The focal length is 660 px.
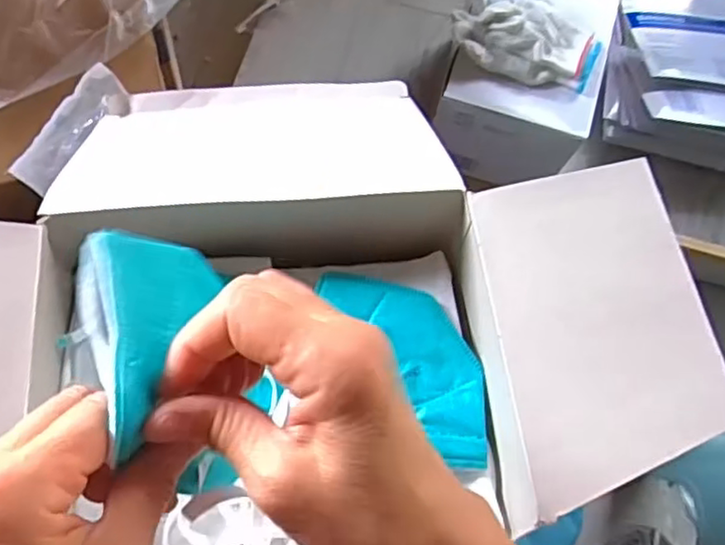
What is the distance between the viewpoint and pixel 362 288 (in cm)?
41.7

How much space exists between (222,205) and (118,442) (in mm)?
199

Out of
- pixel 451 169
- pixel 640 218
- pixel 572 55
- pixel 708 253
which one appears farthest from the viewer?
pixel 708 253

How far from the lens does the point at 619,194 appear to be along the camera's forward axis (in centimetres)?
37.0

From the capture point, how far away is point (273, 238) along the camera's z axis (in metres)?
0.423

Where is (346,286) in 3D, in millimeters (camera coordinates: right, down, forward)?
(-11, 8, 417)

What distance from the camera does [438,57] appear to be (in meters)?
1.035

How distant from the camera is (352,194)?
16.03 inches

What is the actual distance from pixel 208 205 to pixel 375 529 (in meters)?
0.236

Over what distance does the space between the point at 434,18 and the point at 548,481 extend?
0.886m

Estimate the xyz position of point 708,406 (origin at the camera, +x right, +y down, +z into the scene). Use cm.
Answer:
(16.2, 6.2, 32.9)

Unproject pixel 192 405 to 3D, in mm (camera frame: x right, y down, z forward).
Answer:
(-62, 48, 237)

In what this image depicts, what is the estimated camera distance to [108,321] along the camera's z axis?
0.233 m

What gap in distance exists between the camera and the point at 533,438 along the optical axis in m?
0.340

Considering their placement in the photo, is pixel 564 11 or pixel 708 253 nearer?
pixel 564 11

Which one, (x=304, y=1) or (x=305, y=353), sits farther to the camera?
(x=304, y=1)

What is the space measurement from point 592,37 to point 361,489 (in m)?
0.775

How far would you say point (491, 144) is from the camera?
2.807 ft

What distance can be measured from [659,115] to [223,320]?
0.863m

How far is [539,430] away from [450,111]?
1.906 ft

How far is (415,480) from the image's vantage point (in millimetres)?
231

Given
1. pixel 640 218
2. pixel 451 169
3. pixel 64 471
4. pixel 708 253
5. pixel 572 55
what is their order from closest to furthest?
pixel 64 471 < pixel 640 218 < pixel 451 169 < pixel 572 55 < pixel 708 253

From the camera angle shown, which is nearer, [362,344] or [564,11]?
[362,344]
